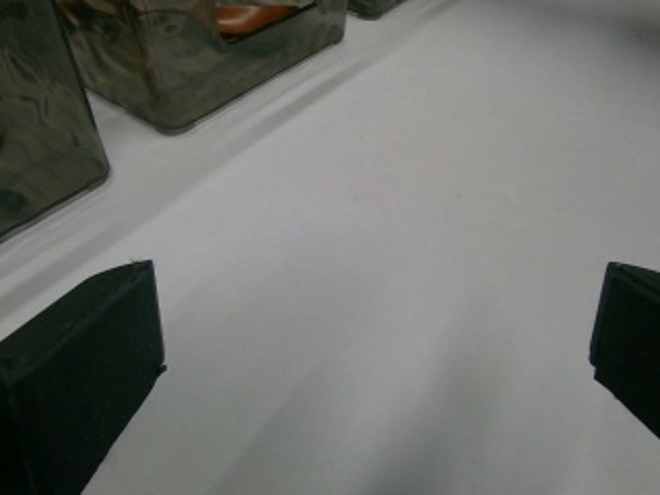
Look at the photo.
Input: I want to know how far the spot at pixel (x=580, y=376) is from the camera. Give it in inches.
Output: Around 5.8 in
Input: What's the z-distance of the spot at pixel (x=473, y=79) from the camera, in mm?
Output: Around 272 mm
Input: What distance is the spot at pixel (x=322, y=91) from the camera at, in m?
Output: Around 0.250 m
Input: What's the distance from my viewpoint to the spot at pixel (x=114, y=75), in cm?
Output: Around 20.9 cm
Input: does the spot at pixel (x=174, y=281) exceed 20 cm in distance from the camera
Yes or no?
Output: No
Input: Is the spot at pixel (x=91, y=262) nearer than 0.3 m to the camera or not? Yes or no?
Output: Yes
